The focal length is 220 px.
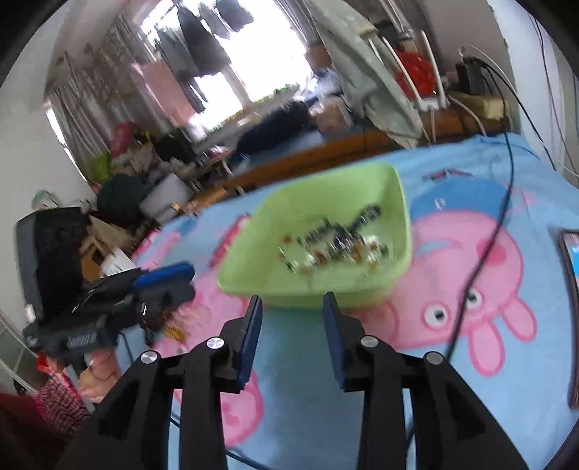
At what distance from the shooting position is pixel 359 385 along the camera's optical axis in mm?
63

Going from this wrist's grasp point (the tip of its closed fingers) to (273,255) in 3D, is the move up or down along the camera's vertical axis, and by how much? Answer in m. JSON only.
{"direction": "up", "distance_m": 0.025}

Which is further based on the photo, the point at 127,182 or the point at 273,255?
the point at 127,182

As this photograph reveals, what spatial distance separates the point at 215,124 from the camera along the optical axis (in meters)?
1.89

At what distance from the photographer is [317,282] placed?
21.5 cm

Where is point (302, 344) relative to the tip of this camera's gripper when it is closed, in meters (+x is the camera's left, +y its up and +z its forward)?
(-0.008, -0.045, 0.043)

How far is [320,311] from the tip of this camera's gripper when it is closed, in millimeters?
67

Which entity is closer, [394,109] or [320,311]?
[320,311]

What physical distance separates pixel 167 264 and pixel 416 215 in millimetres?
463

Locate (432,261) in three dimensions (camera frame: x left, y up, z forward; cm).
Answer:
(-12.3, -1.3, 16.6)

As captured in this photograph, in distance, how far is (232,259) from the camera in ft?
0.73

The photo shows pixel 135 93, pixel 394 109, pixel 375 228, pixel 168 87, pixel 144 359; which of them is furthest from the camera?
pixel 135 93

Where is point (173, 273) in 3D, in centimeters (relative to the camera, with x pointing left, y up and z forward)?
(10.7, -2.4, 18.0)

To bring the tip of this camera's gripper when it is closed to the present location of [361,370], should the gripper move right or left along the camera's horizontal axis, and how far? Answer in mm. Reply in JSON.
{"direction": "right", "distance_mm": 23}

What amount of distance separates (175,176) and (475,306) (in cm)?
211.4

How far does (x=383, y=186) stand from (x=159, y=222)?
177.4cm

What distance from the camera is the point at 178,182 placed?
1.75m

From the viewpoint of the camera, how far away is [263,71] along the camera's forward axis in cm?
145.1

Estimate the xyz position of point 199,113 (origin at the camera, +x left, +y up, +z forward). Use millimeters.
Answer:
(670, 973, 1311)

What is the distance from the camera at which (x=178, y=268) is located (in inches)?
7.21

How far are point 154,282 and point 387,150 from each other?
0.41m

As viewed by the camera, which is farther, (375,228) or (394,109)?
(394,109)

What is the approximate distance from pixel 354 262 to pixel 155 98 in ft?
6.70

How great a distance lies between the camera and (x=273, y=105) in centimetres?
156.7

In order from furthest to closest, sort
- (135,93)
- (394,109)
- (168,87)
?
1. (135,93)
2. (168,87)
3. (394,109)

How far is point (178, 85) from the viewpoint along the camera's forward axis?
1287 mm
